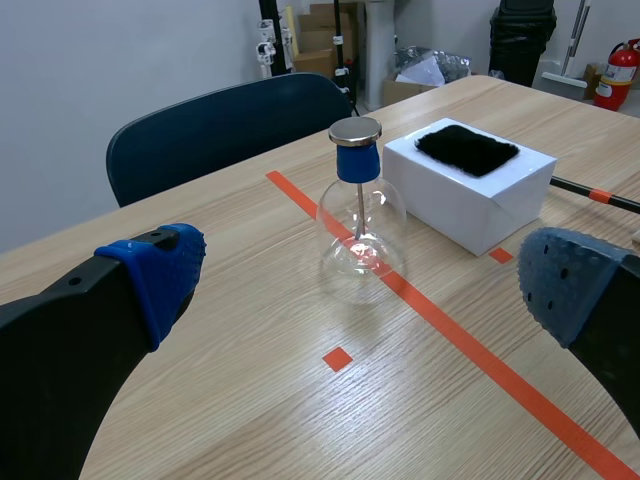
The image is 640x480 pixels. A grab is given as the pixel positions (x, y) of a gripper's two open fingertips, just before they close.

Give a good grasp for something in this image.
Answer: [[320, 174], [398, 153]]

